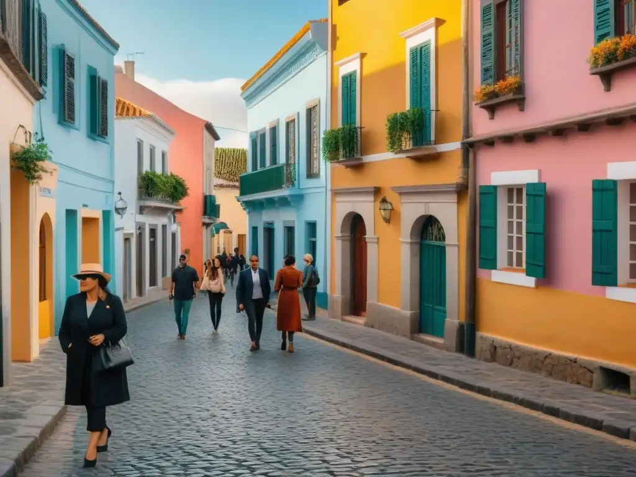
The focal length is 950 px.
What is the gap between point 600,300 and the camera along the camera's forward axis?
1203 cm

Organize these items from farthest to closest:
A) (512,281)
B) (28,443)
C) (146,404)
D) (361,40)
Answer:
(361,40) > (512,281) > (146,404) > (28,443)

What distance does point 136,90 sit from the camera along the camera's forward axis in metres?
44.9

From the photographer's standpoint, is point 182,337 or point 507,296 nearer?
point 507,296

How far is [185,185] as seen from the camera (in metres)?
39.7

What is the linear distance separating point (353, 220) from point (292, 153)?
712 centimetres

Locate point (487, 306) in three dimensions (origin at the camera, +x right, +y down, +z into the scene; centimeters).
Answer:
(272, 109, 1523)

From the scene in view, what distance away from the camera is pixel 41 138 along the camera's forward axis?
15562 millimetres

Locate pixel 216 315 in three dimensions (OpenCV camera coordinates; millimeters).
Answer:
(-2188, 1653, 20469)

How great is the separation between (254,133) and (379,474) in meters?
28.7

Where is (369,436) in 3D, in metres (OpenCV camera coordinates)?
(0.50, 1.89, 9.09)

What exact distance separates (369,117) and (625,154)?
32.0 ft

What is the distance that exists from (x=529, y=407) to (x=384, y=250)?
9.36 metres

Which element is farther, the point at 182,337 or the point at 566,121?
the point at 182,337

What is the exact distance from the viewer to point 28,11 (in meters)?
14.8

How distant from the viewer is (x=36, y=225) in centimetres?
1523

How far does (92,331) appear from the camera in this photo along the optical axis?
7996mm

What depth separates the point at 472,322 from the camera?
15570 millimetres

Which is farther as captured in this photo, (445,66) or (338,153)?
(338,153)

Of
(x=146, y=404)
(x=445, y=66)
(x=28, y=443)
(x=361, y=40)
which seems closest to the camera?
(x=28, y=443)

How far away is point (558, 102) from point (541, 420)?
15.5ft

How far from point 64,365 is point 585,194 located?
25.6 ft

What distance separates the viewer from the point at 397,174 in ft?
63.0
